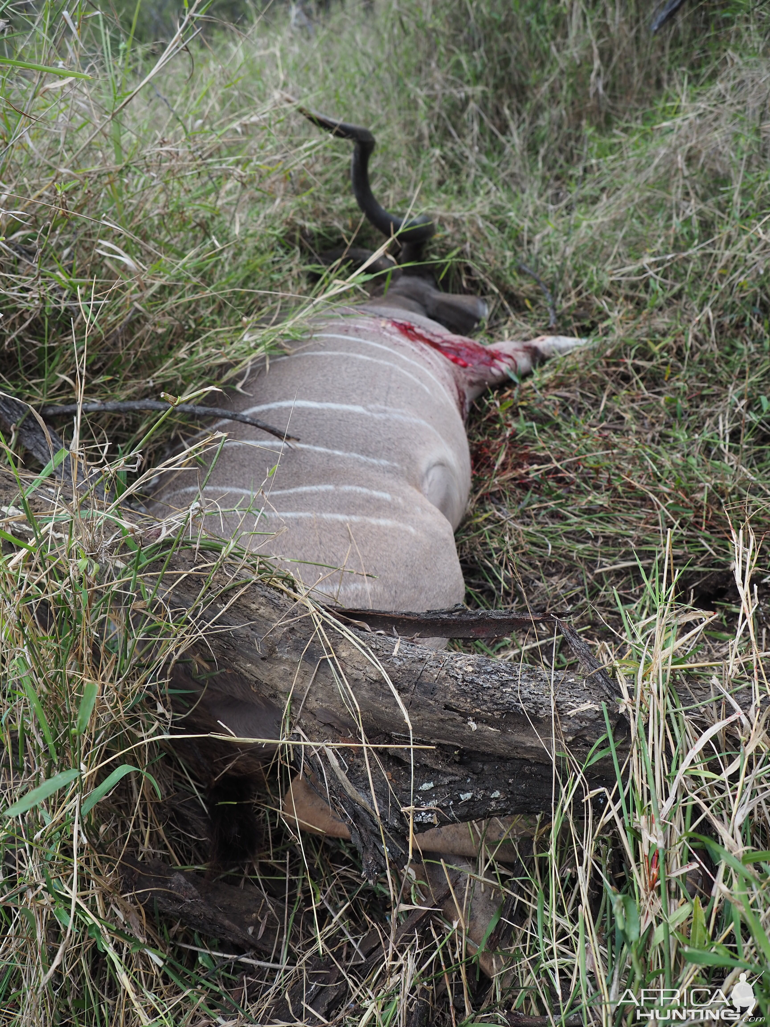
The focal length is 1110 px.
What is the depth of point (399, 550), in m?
2.658
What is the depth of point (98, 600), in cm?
209.8
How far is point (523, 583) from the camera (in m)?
2.989
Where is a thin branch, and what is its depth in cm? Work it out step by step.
Location: (163, 408)
Opposite edges: (44, 408), (297, 438)
Size in the image = sqrt((297 - 44)^2 + (438 - 408)^2) = 255 px
True size ≈ 58.0 cm
Distance from the camera = focal length * true size / size in the image = 1110 * 58.0 / 255 = 252.5 cm
